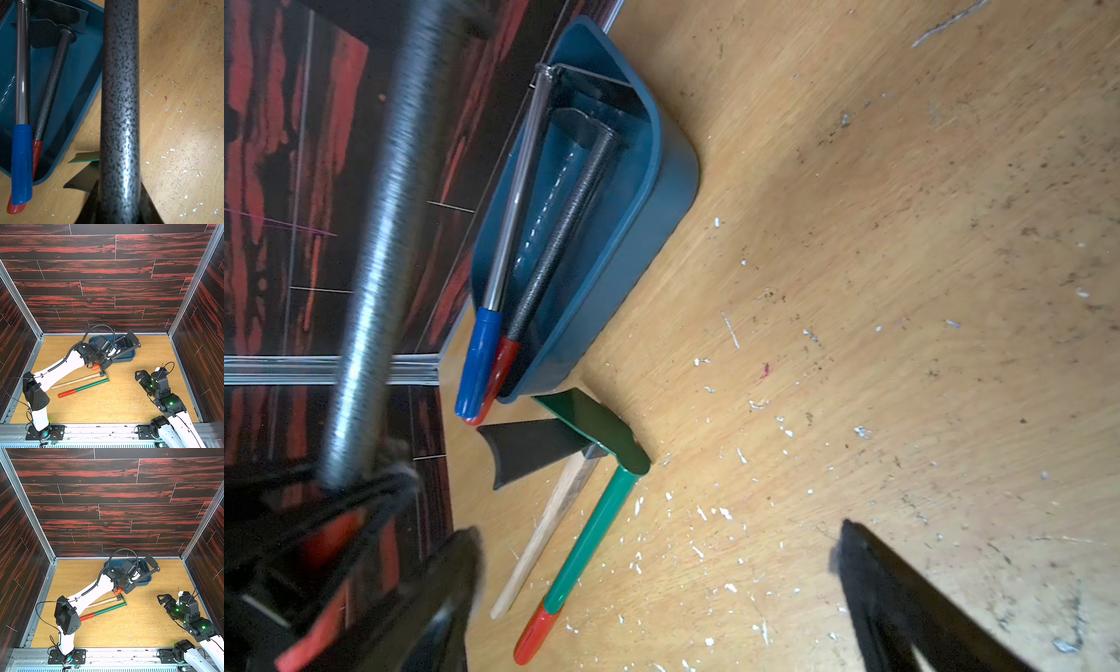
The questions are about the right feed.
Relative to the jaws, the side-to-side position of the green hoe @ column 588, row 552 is 6.6 cm left.
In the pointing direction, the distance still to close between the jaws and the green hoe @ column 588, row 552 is 19.4 cm.
